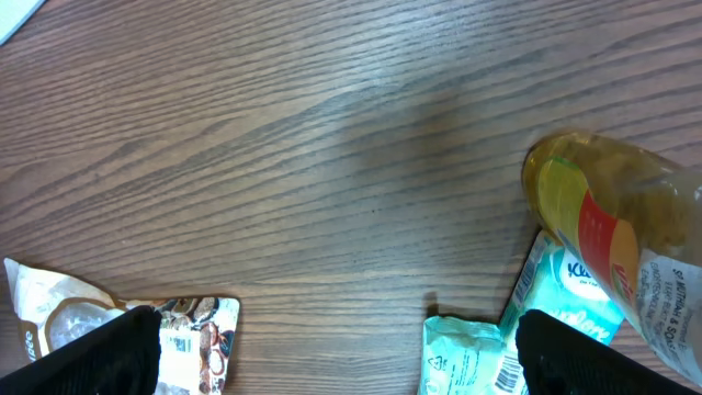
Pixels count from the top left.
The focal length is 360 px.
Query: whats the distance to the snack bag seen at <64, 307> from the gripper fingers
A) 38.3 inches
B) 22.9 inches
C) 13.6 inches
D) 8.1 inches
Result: C)
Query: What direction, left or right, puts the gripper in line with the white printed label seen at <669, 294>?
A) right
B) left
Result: A)
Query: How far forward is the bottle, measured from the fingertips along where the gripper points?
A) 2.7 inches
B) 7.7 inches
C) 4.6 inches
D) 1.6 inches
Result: D)
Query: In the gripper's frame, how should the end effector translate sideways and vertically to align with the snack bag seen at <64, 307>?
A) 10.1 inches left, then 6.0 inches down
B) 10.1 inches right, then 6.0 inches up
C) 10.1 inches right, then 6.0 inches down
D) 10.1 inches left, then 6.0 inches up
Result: A)
